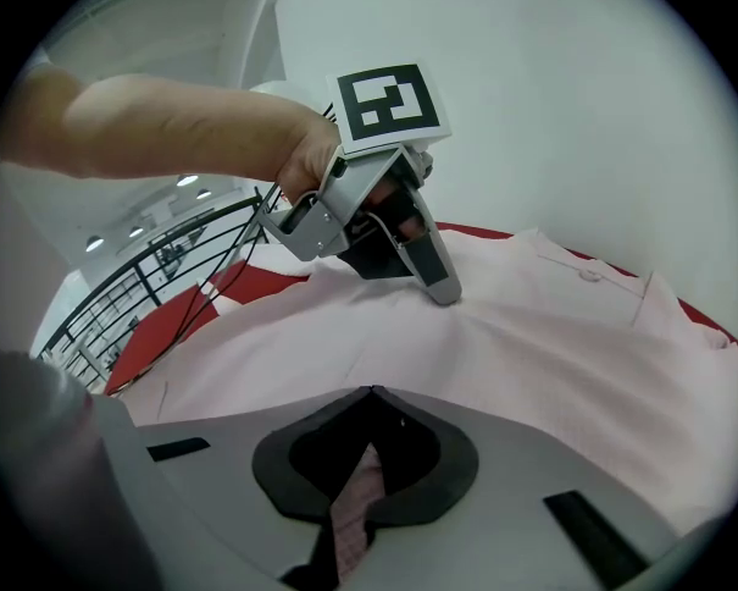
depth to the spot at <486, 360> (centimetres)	10
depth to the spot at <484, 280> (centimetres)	18
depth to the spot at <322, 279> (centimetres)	22
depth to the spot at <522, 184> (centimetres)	24
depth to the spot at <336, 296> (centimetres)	19
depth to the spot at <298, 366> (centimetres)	13
